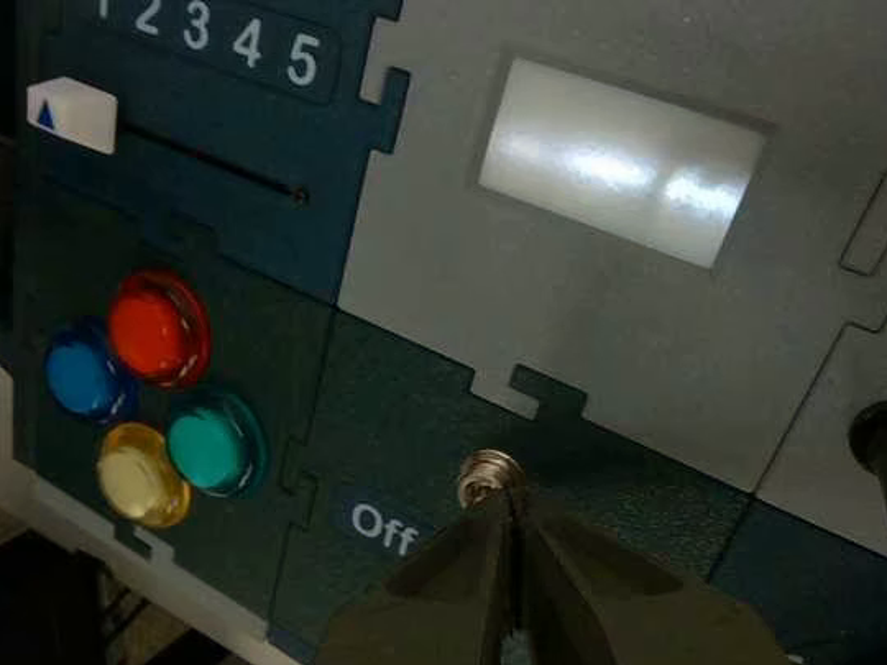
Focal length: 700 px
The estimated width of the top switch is 1.4 cm.
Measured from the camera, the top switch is 16.1 cm away.
